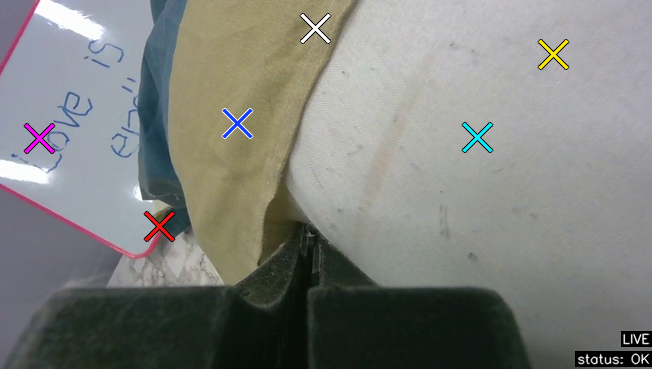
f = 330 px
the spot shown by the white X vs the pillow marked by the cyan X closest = The pillow marked by the cyan X.
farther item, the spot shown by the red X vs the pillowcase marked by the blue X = The spot shown by the red X.
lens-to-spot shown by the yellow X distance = 8 cm.
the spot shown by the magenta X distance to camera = 45 cm.
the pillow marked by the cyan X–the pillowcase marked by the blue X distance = 8 cm.
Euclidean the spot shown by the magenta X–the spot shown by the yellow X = 58 cm.
